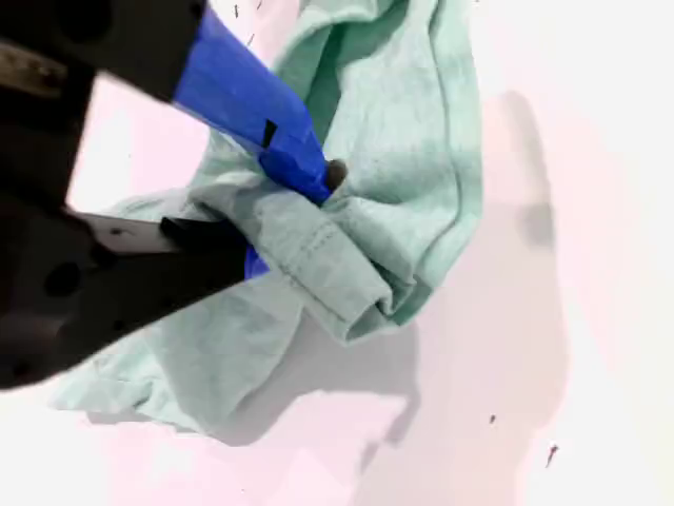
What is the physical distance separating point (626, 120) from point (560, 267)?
0.052 meters

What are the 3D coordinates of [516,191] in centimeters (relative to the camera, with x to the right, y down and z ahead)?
(6.3, -2.4, 14.7)

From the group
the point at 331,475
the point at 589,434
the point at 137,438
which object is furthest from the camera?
the point at 137,438

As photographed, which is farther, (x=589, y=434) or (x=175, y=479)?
(x=175, y=479)

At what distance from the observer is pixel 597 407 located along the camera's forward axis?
0.395 ft

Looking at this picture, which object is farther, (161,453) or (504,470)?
(161,453)

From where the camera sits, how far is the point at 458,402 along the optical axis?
0.143 metres

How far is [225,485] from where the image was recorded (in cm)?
19.3

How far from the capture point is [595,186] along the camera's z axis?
5.25 inches

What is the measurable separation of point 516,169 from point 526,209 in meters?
0.016

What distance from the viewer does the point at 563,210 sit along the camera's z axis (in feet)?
0.450

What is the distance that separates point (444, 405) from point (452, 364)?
15 millimetres

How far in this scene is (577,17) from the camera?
14.9 centimetres

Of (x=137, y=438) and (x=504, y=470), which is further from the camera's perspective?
(x=137, y=438)

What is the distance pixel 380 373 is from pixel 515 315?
0.181 ft

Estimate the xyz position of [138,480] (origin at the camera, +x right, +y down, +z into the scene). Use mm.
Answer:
(-110, 121, 224)

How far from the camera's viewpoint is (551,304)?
13.3cm

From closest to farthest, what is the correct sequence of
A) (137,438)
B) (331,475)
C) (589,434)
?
(589,434)
(331,475)
(137,438)

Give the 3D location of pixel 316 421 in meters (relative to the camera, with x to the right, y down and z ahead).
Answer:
(-0.010, 0.068, 0.174)

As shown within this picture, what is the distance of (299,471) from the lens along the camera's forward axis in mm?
174

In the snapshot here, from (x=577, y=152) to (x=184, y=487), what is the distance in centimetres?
22.8

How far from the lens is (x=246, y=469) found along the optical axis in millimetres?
189
